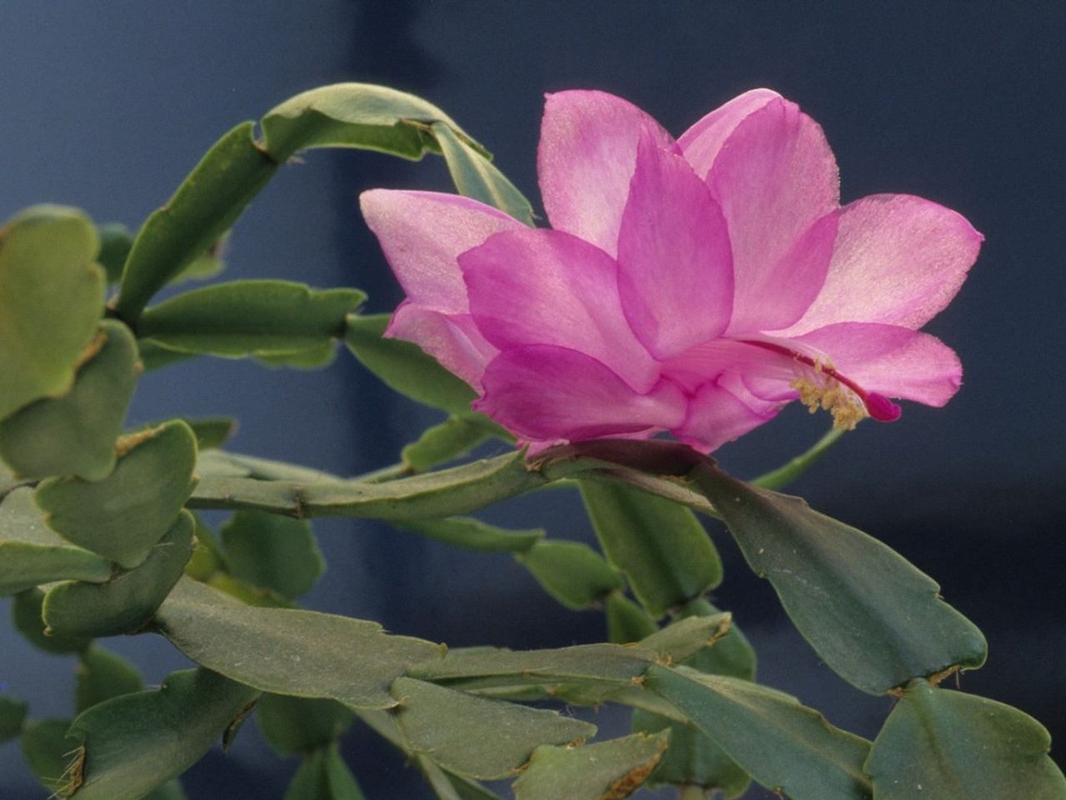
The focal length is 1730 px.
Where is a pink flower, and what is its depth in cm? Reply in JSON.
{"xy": [677, 282], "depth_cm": 17.5}
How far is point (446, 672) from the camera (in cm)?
19.2
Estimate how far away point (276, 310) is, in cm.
27.1
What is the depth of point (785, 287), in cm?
18.2
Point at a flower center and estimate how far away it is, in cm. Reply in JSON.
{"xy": [834, 391], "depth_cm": 18.3}
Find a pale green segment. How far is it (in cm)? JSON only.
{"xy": [844, 587], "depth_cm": 18.4}
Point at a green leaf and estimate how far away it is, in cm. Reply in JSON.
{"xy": [377, 497], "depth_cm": 22.0}
